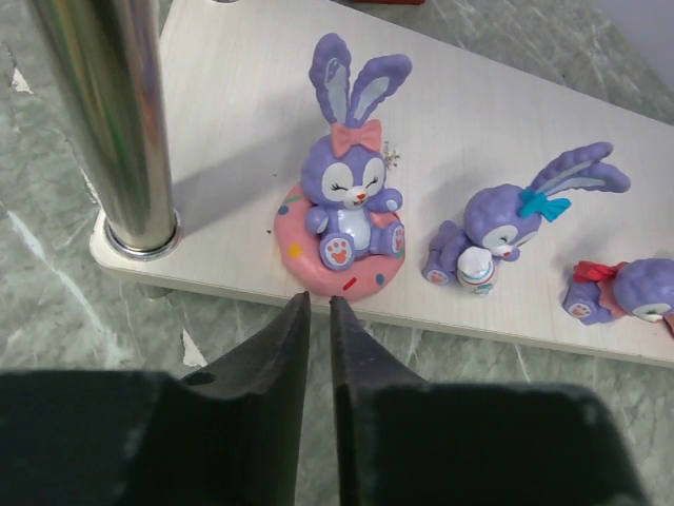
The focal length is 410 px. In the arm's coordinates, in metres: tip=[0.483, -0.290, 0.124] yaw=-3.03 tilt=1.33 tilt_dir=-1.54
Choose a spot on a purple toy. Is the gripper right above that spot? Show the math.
Purple toy: pixel (637, 289)
Where the gripper would land: (297, 329)
Error right in the picture ≈ 0.157 m
Error up in the picture ≈ 0.024 m
Picture right, in the arm's axes = (cos(yaw), sin(yaw)) = (cos(-3.03), sin(-3.03)) = (-0.994, -0.111)
Picture up, in the arm's axes = (-sin(yaw), cos(yaw)) = (0.111, -0.994)
Move = error right × picture right + error up × picture up = 0.157 × (-0.994, -0.111) + 0.024 × (0.111, -0.994) = (-0.153, -0.041) m
New position = tip + move = (0.483, -0.290) + (-0.153, -0.041) = (0.330, -0.331) m
Distance to move = √((-0.153)² + (-0.041)²) = 0.158 m
Lined up (within 0.02 m)? 0.158 ≥ 0.02, so no
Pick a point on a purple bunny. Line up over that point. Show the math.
Purple bunny: pixel (342, 181)
Where the gripper would land: (297, 329)
Error right in the picture ≈ 0.006 m
Error up in the picture ≈ 0.050 m
Picture right, in the arm's axes = (cos(yaw), sin(yaw)) = (cos(-3.03), sin(-3.03)) = (-0.994, -0.111)
Picture up, in the arm's axes = (-sin(yaw), cos(yaw)) = (0.111, -0.994)
Move = error right × picture right + error up × picture up = 0.006 × (-0.994, -0.111) + 0.050 × (0.111, -0.994) = (0.000, -0.050) m
New position = tip + move = (0.483, -0.290) + (0.000, -0.050) = (0.483, -0.340) m
Distance to move = √(0.000² + (-0.050)²) = 0.050 m
Lined up before moving (within 0.02 m)? 0.050 ≥ 0.02, so no
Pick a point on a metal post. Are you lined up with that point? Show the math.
Metal post: pixel (101, 41)
Where the gripper would land: (297, 329)
Error right in the picture ≈ -0.065 m
Error up in the picture ≈ 0.024 m
Picture right, in the arm's axes = (cos(yaw), sin(yaw)) = (cos(-3.03), sin(-3.03)) = (-0.994, -0.111)
Picture up, in the arm's axes = (-sin(yaw), cos(yaw)) = (0.111, -0.994)
Move = error right × picture right + error up × picture up = -0.065 × (-0.994, -0.111) + 0.024 × (0.111, -0.994) = (0.067, -0.017) m
New position = tip + move = (0.483, -0.290) + (0.067, -0.017) = (0.550, -0.307) m
Distance to move = √(0.067² + (-0.017)²) = 0.069 m
Lined up (within 0.02 m)? 0.069 ≥ 0.02, so no
